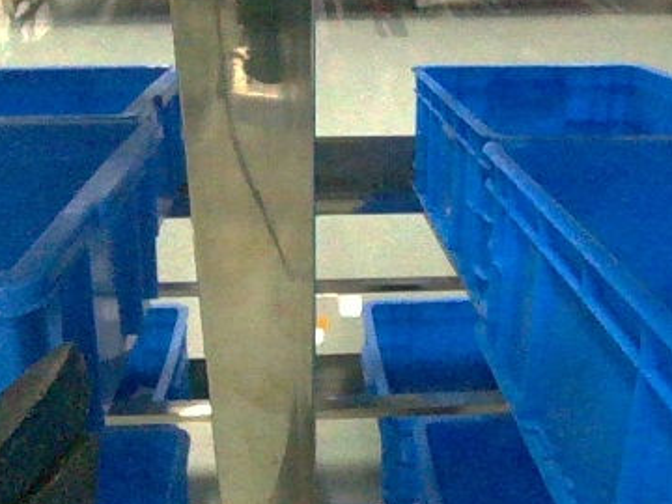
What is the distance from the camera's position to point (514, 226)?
53.4 cm

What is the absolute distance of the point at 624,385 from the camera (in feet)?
1.202

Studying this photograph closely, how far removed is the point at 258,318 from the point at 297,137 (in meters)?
0.064

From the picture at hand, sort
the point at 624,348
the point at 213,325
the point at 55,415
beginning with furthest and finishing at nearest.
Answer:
1. the point at 624,348
2. the point at 213,325
3. the point at 55,415

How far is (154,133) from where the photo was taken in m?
0.620

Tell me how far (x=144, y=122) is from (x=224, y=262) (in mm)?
447

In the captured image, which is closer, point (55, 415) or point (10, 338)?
point (55, 415)

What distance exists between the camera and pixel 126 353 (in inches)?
22.93

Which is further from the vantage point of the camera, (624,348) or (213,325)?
(624,348)

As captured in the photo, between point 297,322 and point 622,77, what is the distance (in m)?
0.928

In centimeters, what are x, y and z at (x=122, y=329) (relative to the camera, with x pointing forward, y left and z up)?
(56.7, 15.9, -5.7)

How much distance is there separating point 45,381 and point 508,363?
1.655 feet

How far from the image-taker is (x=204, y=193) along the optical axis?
22.1cm

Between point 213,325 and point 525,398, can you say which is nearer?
point 213,325

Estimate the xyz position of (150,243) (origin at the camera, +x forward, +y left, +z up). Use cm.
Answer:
(66.9, 16.4, 0.8)

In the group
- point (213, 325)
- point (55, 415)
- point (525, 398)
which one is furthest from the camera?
point (525, 398)

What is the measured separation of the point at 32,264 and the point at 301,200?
0.197m

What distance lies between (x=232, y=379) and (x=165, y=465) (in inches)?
26.40

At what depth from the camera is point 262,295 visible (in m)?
0.240

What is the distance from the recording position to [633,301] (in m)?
0.336

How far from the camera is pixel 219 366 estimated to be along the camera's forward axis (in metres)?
0.257

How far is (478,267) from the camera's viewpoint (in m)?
0.690

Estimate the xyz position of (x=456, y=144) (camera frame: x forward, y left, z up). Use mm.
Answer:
(762, -122, 110)
